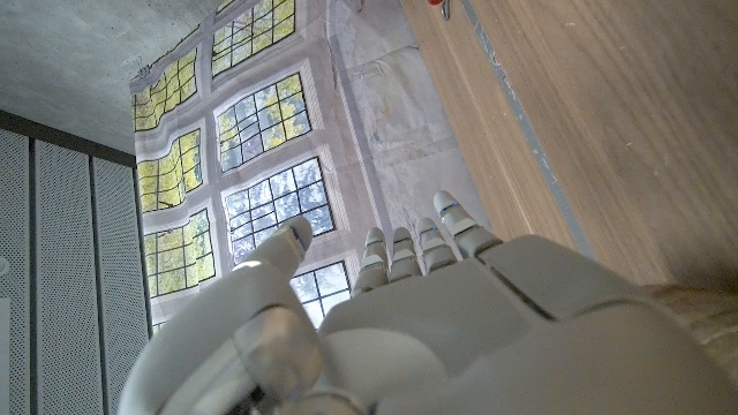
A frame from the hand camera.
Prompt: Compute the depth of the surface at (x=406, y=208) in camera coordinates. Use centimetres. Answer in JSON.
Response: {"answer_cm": 53.8}

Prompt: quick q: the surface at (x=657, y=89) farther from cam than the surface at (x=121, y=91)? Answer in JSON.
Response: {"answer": false}

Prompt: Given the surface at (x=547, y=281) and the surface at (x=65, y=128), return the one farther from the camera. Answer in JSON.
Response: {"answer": "surface at (x=65, y=128)"}

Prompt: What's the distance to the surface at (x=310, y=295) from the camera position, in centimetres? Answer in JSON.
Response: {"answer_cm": 55.0}

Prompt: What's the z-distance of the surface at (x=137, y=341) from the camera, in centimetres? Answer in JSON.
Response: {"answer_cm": 119.2}

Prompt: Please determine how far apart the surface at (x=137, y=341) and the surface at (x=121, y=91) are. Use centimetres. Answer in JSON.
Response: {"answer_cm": 103.5}

